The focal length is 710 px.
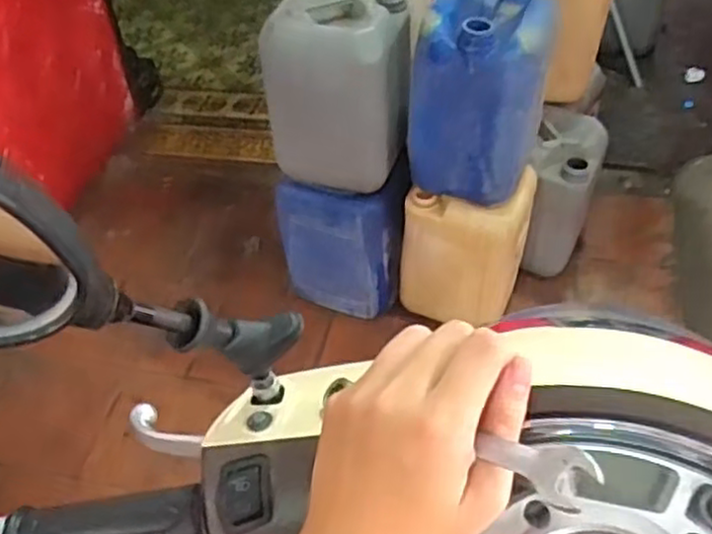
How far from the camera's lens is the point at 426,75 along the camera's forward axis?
1360 mm

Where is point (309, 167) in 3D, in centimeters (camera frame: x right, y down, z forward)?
(-9.9, -21.2, 152.0)

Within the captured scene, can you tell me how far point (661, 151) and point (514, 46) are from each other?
1362mm

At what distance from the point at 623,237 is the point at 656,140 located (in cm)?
59.8

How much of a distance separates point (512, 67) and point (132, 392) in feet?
3.808

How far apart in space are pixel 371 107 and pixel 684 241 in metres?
1.196

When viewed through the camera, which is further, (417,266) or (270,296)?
(270,296)

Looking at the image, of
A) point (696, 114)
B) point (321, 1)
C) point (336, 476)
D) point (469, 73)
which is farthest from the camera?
point (696, 114)

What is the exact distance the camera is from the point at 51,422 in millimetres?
1709

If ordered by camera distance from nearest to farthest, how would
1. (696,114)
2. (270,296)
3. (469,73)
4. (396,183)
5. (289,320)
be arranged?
(289,320) < (469,73) < (396,183) < (270,296) < (696,114)

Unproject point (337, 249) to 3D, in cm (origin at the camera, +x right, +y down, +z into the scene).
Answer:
(-4.6, -4.3, 173.8)

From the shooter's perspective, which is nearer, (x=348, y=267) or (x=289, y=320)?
(x=289, y=320)

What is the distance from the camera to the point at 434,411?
0.298m

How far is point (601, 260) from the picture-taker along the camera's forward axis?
2.011 meters

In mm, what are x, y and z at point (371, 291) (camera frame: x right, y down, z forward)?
(39, 62, 1780)

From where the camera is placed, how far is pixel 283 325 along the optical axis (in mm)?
364

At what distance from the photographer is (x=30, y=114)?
203.2 centimetres

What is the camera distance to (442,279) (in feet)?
5.527

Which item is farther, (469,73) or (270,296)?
(270,296)

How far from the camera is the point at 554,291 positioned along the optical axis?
76.73 inches

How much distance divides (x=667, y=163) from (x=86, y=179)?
6.314ft

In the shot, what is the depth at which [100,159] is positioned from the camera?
7.777ft

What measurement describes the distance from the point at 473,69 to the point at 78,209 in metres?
1.405
